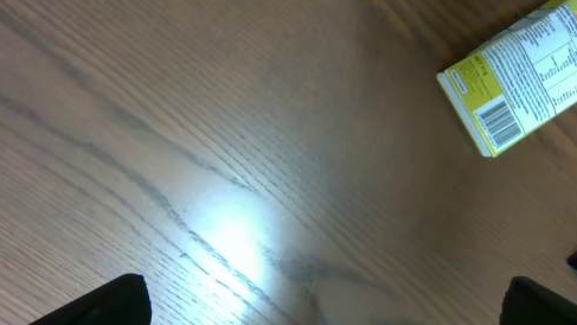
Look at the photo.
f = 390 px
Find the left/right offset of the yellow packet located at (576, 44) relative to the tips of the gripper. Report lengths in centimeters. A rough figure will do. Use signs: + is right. 19
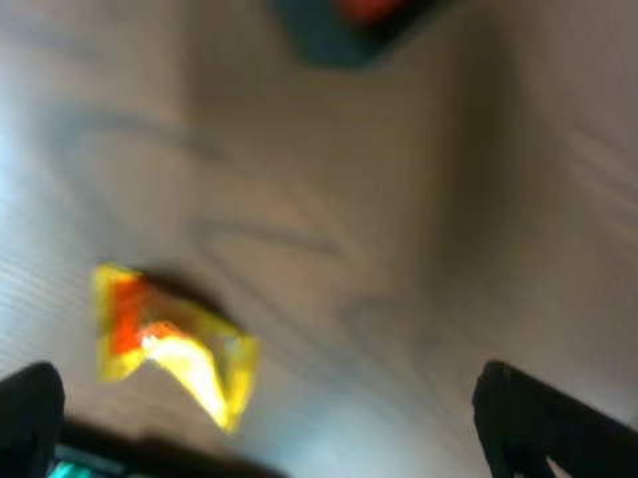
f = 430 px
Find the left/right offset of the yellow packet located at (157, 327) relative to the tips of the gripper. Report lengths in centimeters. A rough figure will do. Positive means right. -6
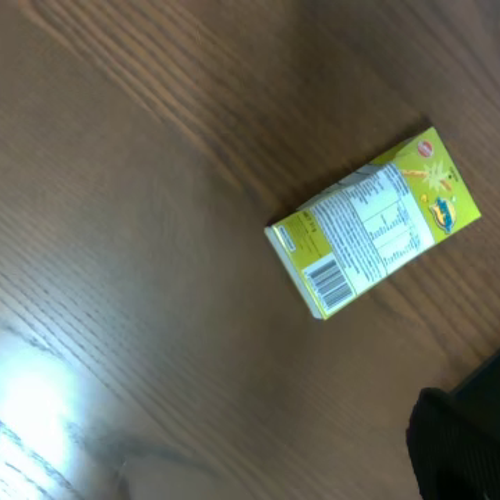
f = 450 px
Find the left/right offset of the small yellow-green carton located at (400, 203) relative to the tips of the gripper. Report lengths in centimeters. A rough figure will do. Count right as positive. 15
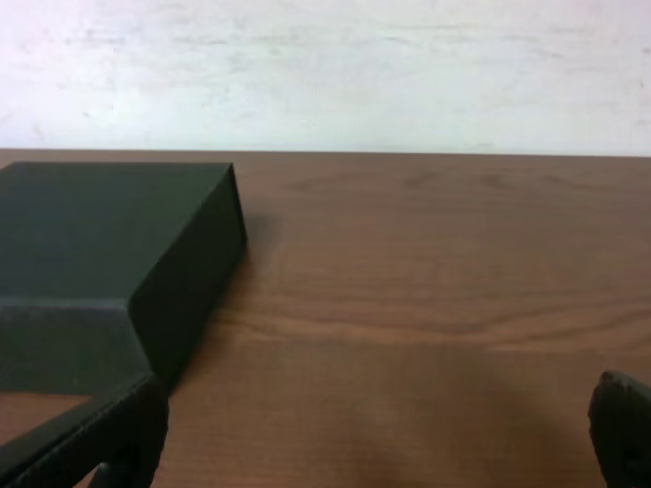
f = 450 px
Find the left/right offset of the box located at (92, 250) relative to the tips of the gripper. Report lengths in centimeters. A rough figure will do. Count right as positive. -17
